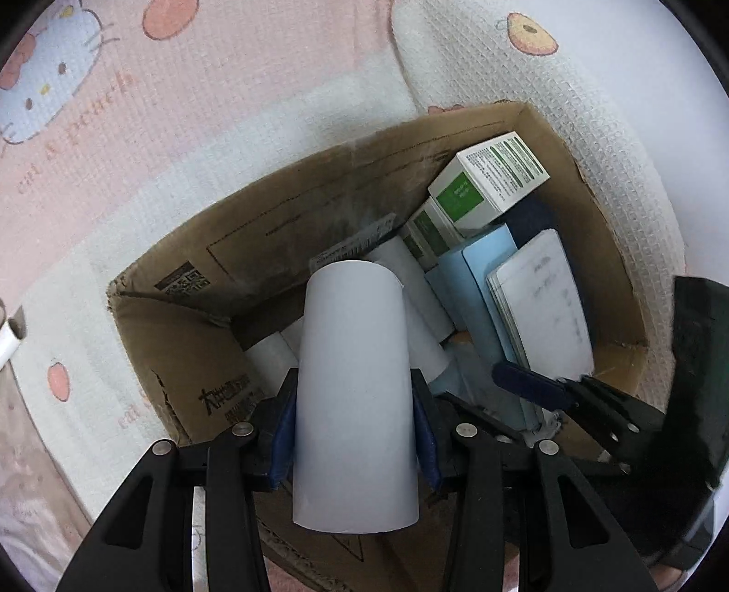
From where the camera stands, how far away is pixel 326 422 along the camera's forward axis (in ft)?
0.285

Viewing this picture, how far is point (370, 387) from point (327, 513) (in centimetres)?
4.7

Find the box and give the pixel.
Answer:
(190, 357)

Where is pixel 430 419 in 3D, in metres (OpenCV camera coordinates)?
(0.022, 0.041, 0.087)

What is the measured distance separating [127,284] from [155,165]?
27.3cm

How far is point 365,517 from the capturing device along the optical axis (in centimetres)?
7.1

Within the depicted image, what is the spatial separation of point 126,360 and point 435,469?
338 mm

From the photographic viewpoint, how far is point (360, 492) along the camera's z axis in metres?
0.075

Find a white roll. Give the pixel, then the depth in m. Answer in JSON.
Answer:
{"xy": [355, 394], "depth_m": 0.091}

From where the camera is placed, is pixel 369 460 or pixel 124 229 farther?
pixel 124 229

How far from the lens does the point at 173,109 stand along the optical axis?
0.218 m

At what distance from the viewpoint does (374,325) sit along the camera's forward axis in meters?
0.103

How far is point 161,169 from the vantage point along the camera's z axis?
0.858ft

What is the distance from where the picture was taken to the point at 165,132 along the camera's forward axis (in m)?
0.233

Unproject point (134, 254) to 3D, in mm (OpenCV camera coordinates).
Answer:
(-270, -51, 250)

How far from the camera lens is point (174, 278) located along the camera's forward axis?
0.118m

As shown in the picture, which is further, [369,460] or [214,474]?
[369,460]

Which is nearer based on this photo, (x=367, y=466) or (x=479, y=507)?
(x=479, y=507)
